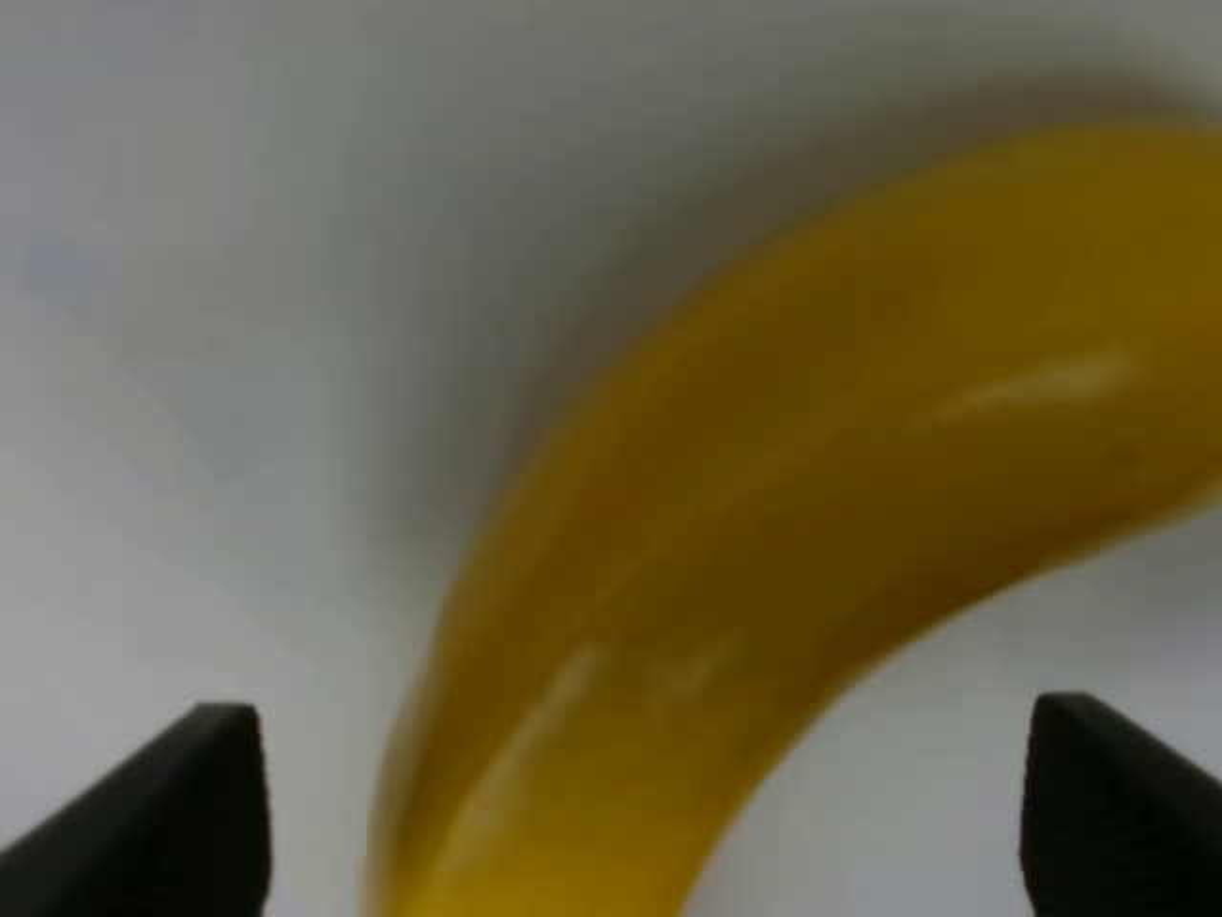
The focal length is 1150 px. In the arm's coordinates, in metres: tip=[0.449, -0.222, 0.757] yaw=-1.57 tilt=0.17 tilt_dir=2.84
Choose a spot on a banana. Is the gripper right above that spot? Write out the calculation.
Banana: at (766, 554)
Spot straight below the gripper: (653, 762)
Gap right in the picture ≈ 0.010 m
Gap up in the picture ≈ 0.031 m
Picture right, in the arm's axes = (cos(yaw), sin(yaw)) = (cos(-1.57), sin(-1.57)) = (0.001, -1.000)
Picture up, in the arm's axes = (-sin(yaw), cos(yaw)) = (1.000, 0.001)
Move = gap right · picture right + gap up · picture up = 0.010 · (0.001, -1.000) + 0.031 · (1.000, 0.001) = (0.031, -0.010) m
New position = tip + move = (0.449, -0.222) + (0.031, -0.010) = (0.480, -0.232) m
Length of the move = √(0.031² + (-0.010)²) = 0.033 m
Lined up (within 0.02 m)? 0.033 ≥ 0.02, so no
